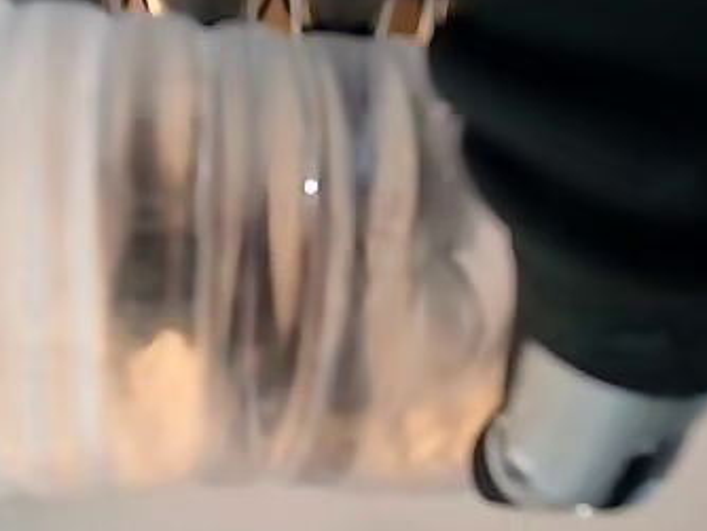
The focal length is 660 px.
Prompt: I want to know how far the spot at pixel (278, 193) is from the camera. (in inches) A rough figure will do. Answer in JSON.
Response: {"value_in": 3}

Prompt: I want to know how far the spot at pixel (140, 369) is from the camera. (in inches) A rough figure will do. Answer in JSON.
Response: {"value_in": 3}

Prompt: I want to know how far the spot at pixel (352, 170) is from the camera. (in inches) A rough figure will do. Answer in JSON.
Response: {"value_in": 3}

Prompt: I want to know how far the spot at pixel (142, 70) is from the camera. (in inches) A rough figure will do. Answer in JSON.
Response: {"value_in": 3}

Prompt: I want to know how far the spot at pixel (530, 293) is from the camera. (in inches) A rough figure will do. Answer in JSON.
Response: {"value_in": 3}

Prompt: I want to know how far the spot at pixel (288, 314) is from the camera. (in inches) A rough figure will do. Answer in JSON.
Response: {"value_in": 3}

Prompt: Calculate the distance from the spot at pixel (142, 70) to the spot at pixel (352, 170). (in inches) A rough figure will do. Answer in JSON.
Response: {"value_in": 1}

